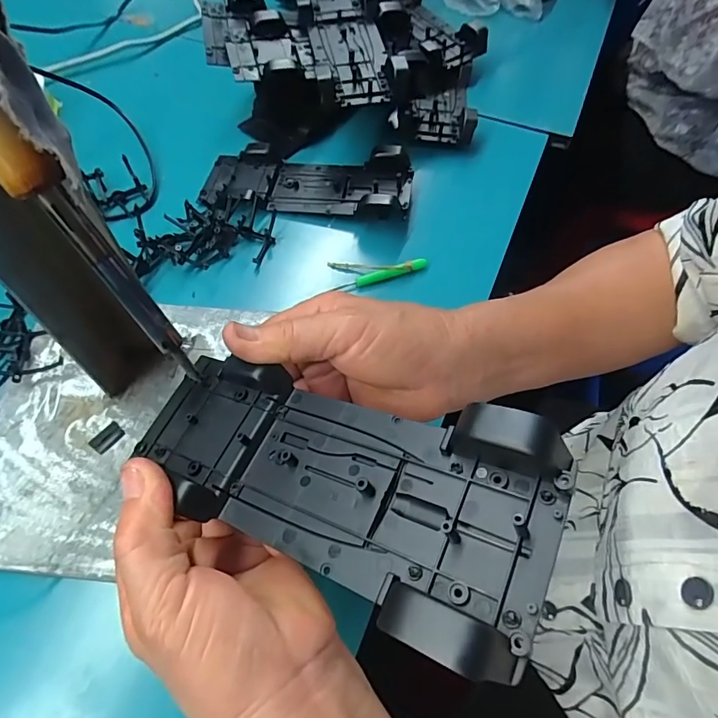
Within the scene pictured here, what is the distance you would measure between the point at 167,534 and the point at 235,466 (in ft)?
0.128

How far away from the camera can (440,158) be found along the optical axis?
47.6cm

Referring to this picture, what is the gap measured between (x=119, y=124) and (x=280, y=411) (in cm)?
41.2

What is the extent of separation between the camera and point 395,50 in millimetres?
478

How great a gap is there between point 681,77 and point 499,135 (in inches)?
14.89

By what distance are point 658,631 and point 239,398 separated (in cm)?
22.1

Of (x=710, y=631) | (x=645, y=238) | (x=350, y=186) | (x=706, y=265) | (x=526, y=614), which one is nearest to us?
(x=526, y=614)

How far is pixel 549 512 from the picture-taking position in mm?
155

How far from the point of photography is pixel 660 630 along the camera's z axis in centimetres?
20.7

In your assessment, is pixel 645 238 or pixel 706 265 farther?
pixel 645 238

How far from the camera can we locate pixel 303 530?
0.183 m

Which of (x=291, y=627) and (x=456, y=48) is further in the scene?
(x=456, y=48)

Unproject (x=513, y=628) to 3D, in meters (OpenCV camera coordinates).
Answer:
(0.046, 0.081, 0.139)

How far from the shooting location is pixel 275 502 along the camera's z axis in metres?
0.195

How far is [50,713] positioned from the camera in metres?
0.240

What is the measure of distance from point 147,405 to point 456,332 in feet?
0.720

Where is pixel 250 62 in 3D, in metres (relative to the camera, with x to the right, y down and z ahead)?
(-0.101, -0.277, 0.434)

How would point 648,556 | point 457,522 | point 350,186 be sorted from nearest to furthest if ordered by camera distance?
point 457,522
point 648,556
point 350,186

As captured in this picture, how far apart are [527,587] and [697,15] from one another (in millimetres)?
797

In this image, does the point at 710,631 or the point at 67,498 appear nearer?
the point at 710,631

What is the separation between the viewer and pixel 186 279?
39.1 centimetres

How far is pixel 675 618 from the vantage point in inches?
7.85

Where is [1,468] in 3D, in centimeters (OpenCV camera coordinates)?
(-23.1, 7.1, 29.9)
